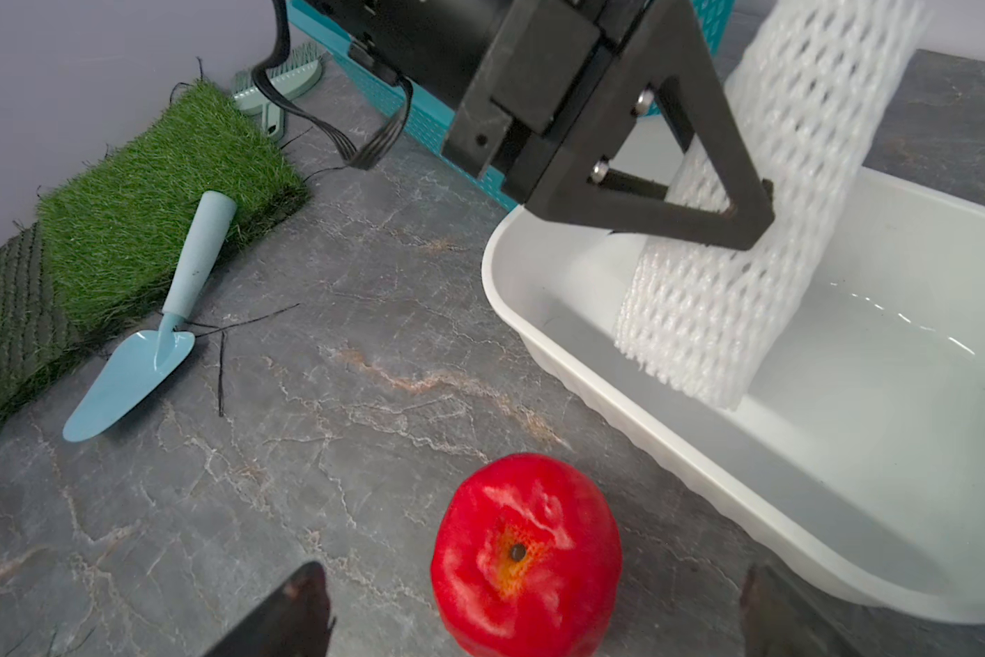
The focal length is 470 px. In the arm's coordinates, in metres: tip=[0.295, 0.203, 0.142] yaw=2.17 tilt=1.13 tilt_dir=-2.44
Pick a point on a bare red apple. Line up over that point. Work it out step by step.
Bare red apple: pixel (526, 566)
Where the gripper would land: (576, 635)
Offset right in the image ≈ -0.014 m
Offset up in the image ≈ 0.018 m
Image right, in the arm's axes = (cos(yaw), sin(yaw)) = (cos(2.17), sin(2.17)) = (-0.564, 0.826)
Image up, in the arm's axes = (-sin(yaw), cos(yaw)) = (-0.826, -0.564)
Move = offset right × image right + offset up × image up = -0.014 × (-0.564, 0.826) + 0.018 × (-0.826, -0.564) = (-0.007, -0.022) m
Target = tip + move = (0.295, 0.203) + (-0.007, -0.022) = (0.288, 0.181) m
Length of the move = √((-0.007)² + (-0.022)²) = 0.023 m
Lined up before moving (within 0.02 m)? 0.023 ≥ 0.02, so no
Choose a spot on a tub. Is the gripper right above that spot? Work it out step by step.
Tub: pixel (905, 426)
Where the gripper would land: (576, 635)
Offset right in the image ≈ 0.147 m
Offset up in the image ≈ 0.080 m
Image right, in the arm's axes = (cos(yaw), sin(yaw)) = (cos(2.17), sin(2.17)) = (-0.564, 0.826)
Image up, in the arm's axes = (-sin(yaw), cos(yaw)) = (-0.826, -0.564)
Move = offset right × image right + offset up × image up = 0.147 × (-0.564, 0.826) + 0.080 × (-0.826, -0.564) = (-0.149, 0.076) m
Target = tip + move = (0.295, 0.203) + (-0.149, 0.076) = (0.146, 0.279) m
Length of the move = √((-0.149)² + 0.076²) = 0.167 m
Lined up (within 0.02 m)? 0.167 ≥ 0.02, so no
